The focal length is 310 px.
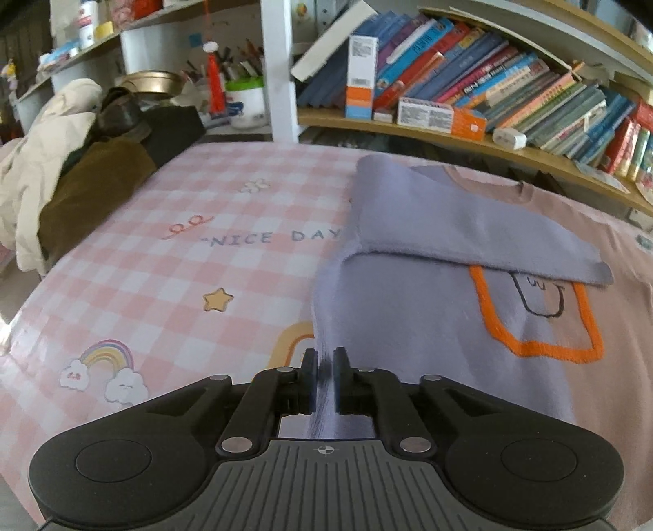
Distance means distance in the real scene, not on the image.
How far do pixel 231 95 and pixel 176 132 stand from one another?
12.6cm

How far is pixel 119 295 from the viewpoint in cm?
24.2

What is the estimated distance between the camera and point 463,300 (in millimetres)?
220

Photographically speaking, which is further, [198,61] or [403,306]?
[198,61]

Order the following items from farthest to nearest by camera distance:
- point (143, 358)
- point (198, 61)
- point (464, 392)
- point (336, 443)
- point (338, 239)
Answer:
1. point (198, 61)
2. point (338, 239)
3. point (143, 358)
4. point (464, 392)
5. point (336, 443)

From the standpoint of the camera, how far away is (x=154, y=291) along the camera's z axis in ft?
0.806

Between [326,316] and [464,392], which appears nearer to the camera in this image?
[464,392]

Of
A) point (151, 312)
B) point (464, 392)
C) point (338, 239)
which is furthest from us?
point (338, 239)

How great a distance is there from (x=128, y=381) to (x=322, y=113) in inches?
19.22

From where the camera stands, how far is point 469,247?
0.846 feet

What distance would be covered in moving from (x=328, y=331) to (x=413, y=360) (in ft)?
0.190

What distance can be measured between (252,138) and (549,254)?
0.551 meters

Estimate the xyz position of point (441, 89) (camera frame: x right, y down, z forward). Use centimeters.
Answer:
(19.4, -32.6, 41.5)

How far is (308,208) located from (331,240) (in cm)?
6.3

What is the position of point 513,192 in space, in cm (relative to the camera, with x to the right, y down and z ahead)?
(25.9, -12.4, 35.4)

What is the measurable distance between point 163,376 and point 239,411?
0.154 meters

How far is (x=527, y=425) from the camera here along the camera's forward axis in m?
0.058

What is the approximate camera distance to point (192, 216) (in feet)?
1.074

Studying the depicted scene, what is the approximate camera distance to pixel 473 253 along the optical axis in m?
0.253

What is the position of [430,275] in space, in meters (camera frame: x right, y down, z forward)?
(0.083, -0.005, 0.235)

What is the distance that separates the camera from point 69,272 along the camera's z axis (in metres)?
0.266

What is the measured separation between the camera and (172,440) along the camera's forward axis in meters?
0.057

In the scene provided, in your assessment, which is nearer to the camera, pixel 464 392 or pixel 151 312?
pixel 464 392
